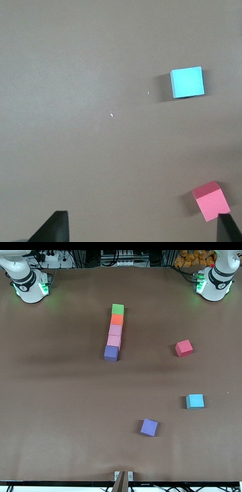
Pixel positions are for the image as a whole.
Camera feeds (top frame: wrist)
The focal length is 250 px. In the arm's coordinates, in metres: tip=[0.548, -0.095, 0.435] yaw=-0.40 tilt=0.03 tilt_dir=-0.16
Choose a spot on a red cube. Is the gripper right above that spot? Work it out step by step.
Red cube: at (211, 201)
Spot straight below the gripper: (150, 141)
Error right in the picture ≈ 0.134 m
Error up in the picture ≈ -0.132 m
Picture right, in the arm's axes = (cos(yaw), sin(yaw)) = (cos(-0.40), sin(-0.40)) = (0.921, -0.389)
Picture up, in the arm's axes = (-sin(yaw), cos(yaw)) = (0.389, 0.921)
Move = error right · picture right + error up · picture up = 0.134 · (0.921, -0.389) + (-0.132) · (0.389, 0.921) = (0.072, -0.174) m
Target = tip + move = (0.548, -0.095) + (0.072, -0.174) = (0.620, -0.269) m
Distance to move = √(0.072² + (-0.174)²) = 0.188 m
Lined up (within 0.02 m)? 0.188 ≥ 0.02, so no
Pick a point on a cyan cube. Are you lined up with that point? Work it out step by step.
Cyan cube: at (187, 82)
Spot straight below the gripper: (150, 141)
Error right in the picture ≈ 0.082 m
Error up in the picture ≈ 0.132 m
Picture right, in the arm's axes = (cos(yaw), sin(yaw)) = (cos(-0.40), sin(-0.40)) = (0.921, -0.389)
Picture up, in the arm's axes = (-sin(yaw), cos(yaw)) = (0.389, 0.921)
Move = error right · picture right + error up · picture up = 0.082 · (0.921, -0.389) + 0.132 · (0.389, 0.921) = (0.127, 0.090) m
Target = tip + move = (0.548, -0.095) + (0.127, 0.090) = (0.675, -0.005) m
Distance to move = √(0.127² + 0.090²) = 0.156 m
Lined up (within 0.02 m)? 0.156 ≥ 0.02, so no
